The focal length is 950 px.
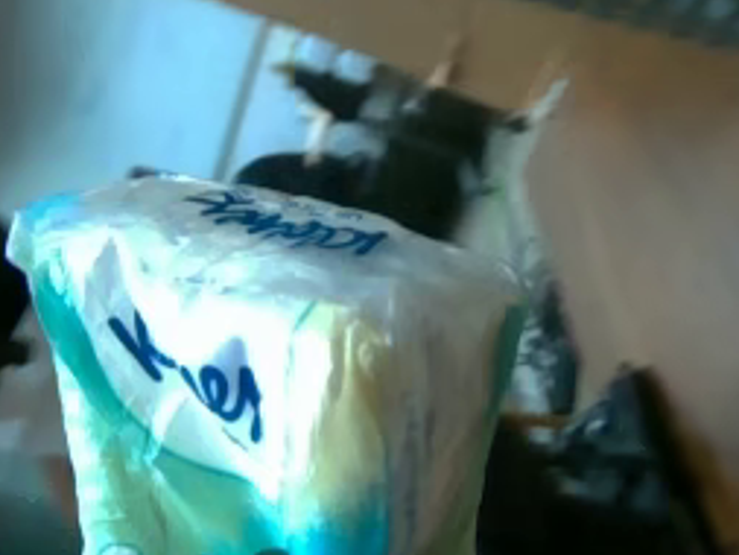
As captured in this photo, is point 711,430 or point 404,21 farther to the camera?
point 404,21

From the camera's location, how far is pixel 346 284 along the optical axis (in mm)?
87

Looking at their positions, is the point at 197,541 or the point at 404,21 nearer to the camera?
the point at 197,541

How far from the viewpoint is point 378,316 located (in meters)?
0.081

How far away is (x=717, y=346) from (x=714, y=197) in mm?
105

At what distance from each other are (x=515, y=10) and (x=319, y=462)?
89.7 centimetres

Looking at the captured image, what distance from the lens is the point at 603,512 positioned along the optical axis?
1.591 ft

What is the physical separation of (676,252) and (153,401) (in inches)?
22.48

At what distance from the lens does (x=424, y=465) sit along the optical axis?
85mm

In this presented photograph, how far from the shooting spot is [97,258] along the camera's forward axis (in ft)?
0.320

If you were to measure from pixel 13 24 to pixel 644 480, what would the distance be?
14.707ft

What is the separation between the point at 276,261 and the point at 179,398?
1.7cm

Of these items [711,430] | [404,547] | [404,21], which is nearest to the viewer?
[404,547]

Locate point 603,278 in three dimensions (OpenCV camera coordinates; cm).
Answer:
(17.8, 0.1, 72.0)

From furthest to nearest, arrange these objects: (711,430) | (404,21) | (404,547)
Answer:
(404,21) > (711,430) > (404,547)

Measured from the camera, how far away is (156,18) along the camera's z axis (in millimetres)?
4481

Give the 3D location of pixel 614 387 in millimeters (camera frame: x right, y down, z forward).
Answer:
(159, 71, 612)

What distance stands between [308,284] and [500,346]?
0.021m

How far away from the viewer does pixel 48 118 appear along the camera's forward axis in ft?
15.204

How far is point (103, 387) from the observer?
10.1 centimetres

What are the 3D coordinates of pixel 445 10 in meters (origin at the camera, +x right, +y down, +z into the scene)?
(0.074, -0.259, 0.912)

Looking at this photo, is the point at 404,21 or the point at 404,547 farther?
the point at 404,21

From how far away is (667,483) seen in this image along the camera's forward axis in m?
0.519
